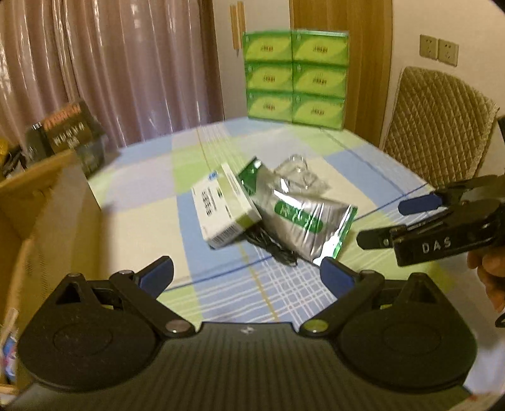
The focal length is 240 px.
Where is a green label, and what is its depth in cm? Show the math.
Pixel: (297, 216)
Opposite edges: (275, 206), (322, 228)
Span in pixels = √((322 − 275)² + (228 − 206)²) = 52 px
True span ≈ 6.3 cm
Depth = focal length × true span / span in pixels = 240 × 6.3 / 52 = 29.1 cm
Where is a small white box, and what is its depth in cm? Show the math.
Pixel: (225, 210)
Opposite edges: (198, 220), (244, 191)
Span in pixels = √((244 − 198)² + (220 − 191)²) = 54 px
True span ≈ 7.1 cm
Depth = focal length × true span / span in pixels = 240 × 7.1 / 54 = 31.6 cm
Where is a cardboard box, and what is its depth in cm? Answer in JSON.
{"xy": [50, 210], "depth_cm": 17.4}
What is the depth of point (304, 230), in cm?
26.7
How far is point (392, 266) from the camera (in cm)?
24.5
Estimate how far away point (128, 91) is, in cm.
116.0
